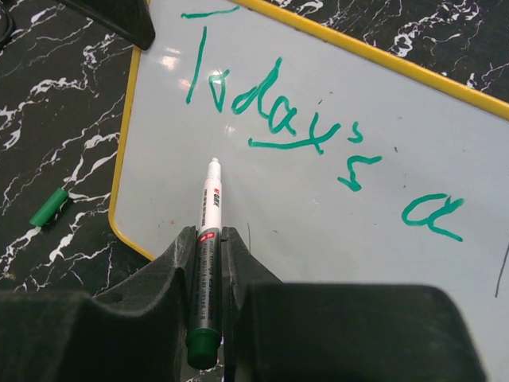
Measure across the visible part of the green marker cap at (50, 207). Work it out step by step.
Real span ≈ 4.1 cm
Edge pixels: (34, 225), (65, 191)
Apparent span = √((65 - 34)² + (225 - 191)²) = 46 px
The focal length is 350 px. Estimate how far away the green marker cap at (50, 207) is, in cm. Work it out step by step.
Depth = focal length · real span / apparent span = 350 · 4.1 / 46 = 31.2 cm
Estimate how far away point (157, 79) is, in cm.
21.6
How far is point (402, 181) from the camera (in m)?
0.172
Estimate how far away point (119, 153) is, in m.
0.254
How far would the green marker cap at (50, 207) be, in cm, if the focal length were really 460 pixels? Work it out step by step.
Depth = focal length · real span / apparent span = 460 · 4.1 / 46 = 41.0 cm
